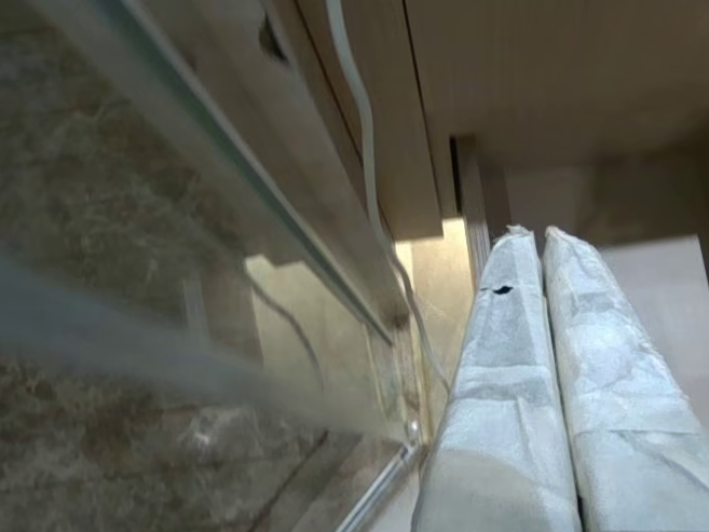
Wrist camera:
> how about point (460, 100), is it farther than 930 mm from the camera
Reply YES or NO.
NO.
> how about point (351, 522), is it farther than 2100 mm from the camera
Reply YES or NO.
NO.
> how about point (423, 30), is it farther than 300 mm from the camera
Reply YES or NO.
YES.
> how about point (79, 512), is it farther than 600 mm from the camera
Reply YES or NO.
YES.
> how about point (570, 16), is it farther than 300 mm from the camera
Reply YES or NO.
YES.
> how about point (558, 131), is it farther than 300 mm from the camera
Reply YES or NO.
YES.
